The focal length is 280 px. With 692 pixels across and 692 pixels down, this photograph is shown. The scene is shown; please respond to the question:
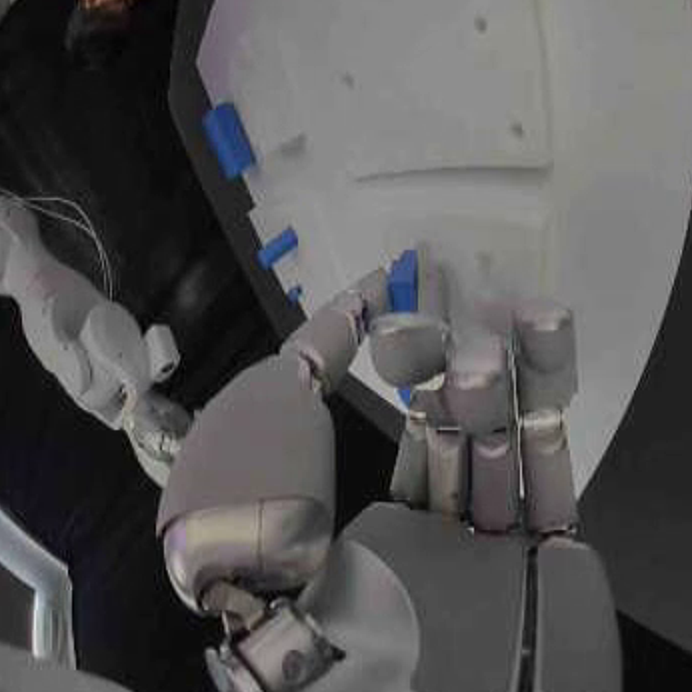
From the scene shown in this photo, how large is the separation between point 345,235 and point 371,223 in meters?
0.039

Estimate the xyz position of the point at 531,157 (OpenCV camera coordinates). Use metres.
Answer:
(0.062, -0.053, 0.071)

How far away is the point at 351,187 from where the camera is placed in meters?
0.165

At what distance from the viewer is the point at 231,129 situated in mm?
221

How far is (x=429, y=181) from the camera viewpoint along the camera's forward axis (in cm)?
11.8

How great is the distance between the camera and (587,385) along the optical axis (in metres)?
0.101

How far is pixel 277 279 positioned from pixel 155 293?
2.620 feet

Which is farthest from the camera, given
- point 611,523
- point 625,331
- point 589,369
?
point 611,523

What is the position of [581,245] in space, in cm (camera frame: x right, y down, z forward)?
(8.8, -3.2, 7.6)

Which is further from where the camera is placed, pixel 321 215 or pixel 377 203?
pixel 321 215

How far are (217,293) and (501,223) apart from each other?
1248mm

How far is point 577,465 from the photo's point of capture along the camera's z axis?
13.2 cm

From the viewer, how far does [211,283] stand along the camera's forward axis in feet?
3.615

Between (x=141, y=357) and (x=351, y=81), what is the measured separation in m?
0.337

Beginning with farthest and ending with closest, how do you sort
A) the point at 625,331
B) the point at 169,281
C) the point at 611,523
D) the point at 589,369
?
the point at 169,281 → the point at 611,523 → the point at 589,369 → the point at 625,331

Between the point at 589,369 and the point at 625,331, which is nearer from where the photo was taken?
the point at 625,331

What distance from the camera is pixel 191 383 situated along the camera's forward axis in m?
1.291

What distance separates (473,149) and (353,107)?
6.7cm

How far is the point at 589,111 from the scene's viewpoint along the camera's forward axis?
0.051m

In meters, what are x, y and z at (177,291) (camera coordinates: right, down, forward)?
(-0.694, -0.178, 1.001)

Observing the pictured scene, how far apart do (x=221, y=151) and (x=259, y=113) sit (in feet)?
0.189

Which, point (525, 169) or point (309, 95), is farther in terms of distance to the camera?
point (309, 95)

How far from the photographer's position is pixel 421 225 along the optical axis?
0.421 feet
